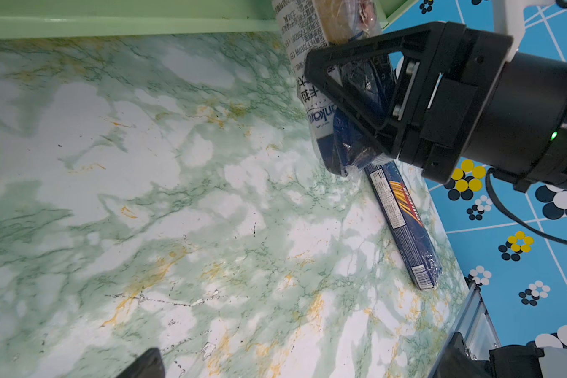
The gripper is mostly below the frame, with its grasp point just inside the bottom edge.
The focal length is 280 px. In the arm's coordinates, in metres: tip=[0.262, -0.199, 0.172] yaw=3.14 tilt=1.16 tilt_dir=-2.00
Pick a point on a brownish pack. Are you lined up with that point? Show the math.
Brownish pack: pixel (320, 109)
Where the gripper would land if it went straight down: (139, 370)
Gap right in the image: about 0.033 m
Gap up in the image: about 0.145 m
Image right, in the arm's axes = (cos(yaw), sin(yaw)) = (cos(3.14), sin(3.14)) = (-1.000, 0.002)
Image up, in the arm's axes = (-sin(yaw), cos(yaw)) = (-0.002, -1.000)
Move = gap right * image right + gap up * image up = 0.033 * (-1.000, 0.002) + 0.145 * (-0.002, -1.000) = (-0.033, -0.145) m
Target = tip + move = (0.262, -0.199) + (-0.033, -0.145) = (0.229, -0.344) m
Length of the move = sqrt((-0.033)^2 + (-0.145)^2) = 0.149 m
Lined up (within 0.02 m)? 0.149 >= 0.02, so no
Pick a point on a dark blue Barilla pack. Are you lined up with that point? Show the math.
Dark blue Barilla pack: pixel (403, 223)
Where the gripper would land if it went straight down: (139, 370)
Gap right in the image: about 0.354 m
Gap up in the image: about 0.206 m
Image right, in the arm's axes = (cos(yaw), sin(yaw)) = (cos(3.14), sin(3.14)) = (-1.000, 0.002)
Image up, in the arm's axes = (-sin(yaw), cos(yaw)) = (-0.002, -1.000)
Move = gap right * image right + gap up * image up = 0.354 * (-1.000, 0.002) + 0.206 * (-0.002, -1.000) = (-0.354, -0.205) m
Target = tip + move = (0.262, -0.199) + (-0.354, -0.205) = (-0.092, -0.404) m
Length of the move = sqrt((-0.354)^2 + (-0.205)^2) = 0.409 m
Lined up (within 0.02 m)? 0.409 >= 0.02, so no
